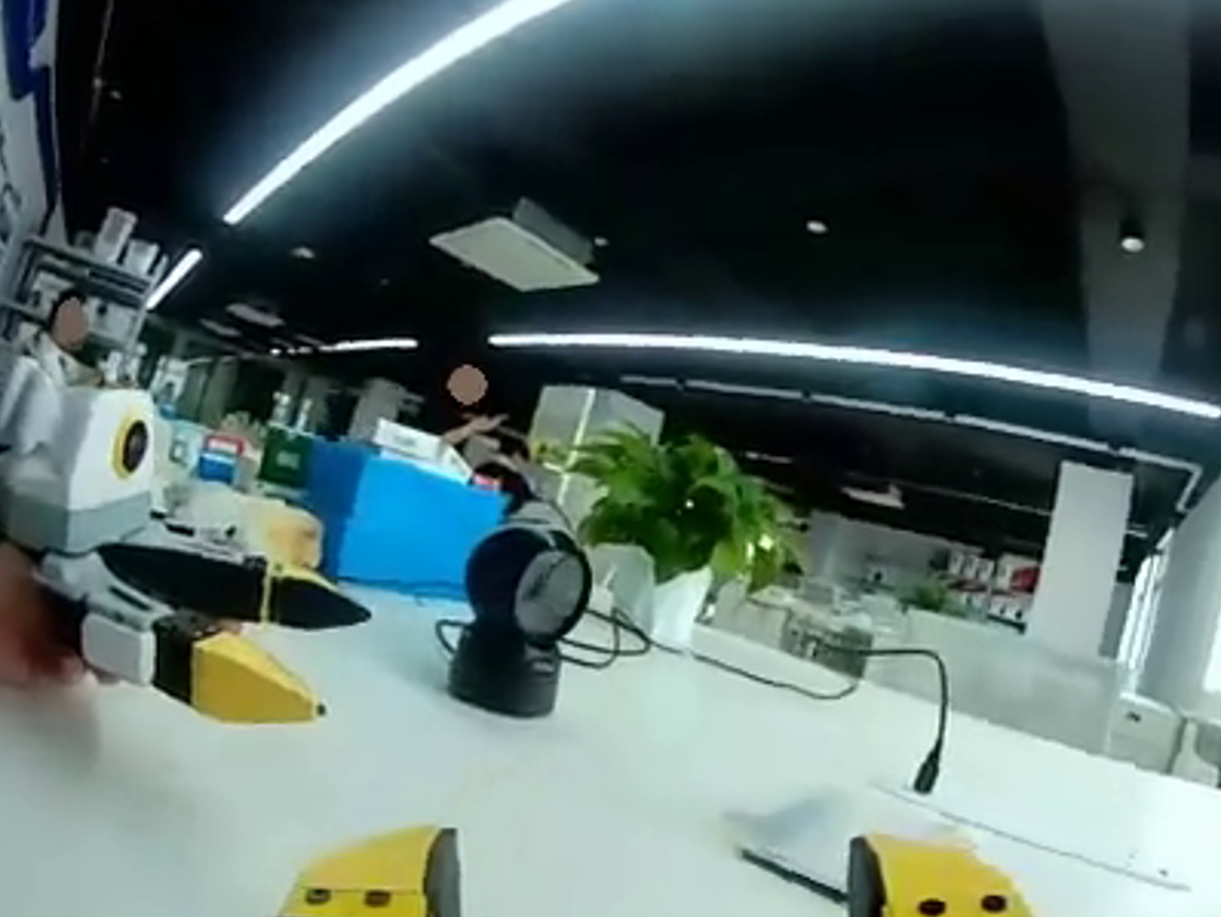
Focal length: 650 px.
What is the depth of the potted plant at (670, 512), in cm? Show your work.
Actual size ≈ 26.6 cm
Edge pixels: (610, 434), (720, 577)
Apparent size = √((720 − 610)² + (577 − 434)²) = 180 px
Depth = focal length × actual size / apparent size = 650 × 26.6 / 180 = 96.1 cm
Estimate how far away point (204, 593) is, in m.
0.245
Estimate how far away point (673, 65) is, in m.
2.229
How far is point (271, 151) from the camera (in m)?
3.139
